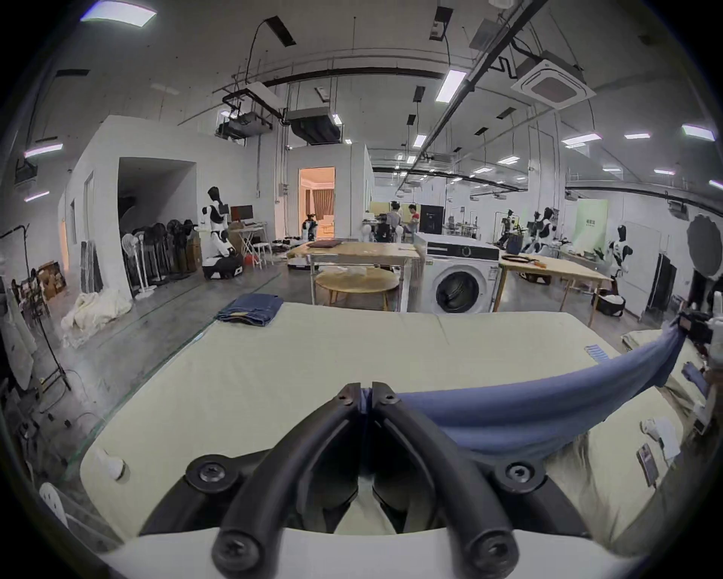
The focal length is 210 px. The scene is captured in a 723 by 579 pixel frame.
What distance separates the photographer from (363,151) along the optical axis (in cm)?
545.4

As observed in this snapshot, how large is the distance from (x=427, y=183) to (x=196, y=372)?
8870 mm

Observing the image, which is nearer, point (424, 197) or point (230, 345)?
point (230, 345)

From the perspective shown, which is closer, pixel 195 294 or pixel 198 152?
pixel 195 294

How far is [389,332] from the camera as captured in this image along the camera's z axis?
847 millimetres

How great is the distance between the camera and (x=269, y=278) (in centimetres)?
333.0

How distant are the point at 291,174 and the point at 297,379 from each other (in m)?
6.69

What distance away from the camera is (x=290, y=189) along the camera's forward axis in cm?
589.7

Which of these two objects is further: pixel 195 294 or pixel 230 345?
pixel 195 294

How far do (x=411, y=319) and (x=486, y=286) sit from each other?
36.17 inches

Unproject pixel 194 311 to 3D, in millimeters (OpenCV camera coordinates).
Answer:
(-2051, 271, 2111)

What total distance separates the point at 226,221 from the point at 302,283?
1864mm

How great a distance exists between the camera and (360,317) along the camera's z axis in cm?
96.1

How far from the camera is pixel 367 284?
183.1 cm

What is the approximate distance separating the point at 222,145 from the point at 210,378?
5.85 metres

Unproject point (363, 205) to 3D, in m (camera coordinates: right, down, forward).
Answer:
(0.067, -2.519, 6.123)

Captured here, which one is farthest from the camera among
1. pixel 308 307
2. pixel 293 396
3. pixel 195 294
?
pixel 195 294

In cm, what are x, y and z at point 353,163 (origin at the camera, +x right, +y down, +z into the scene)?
(-23.2, -368.4, 557.9)

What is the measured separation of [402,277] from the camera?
5.946 feet

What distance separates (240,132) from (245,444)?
6538mm

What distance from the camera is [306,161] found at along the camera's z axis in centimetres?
558.6

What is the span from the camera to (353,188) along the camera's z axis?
19.201ft

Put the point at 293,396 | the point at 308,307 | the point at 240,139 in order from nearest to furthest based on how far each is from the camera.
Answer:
1. the point at 293,396
2. the point at 308,307
3. the point at 240,139
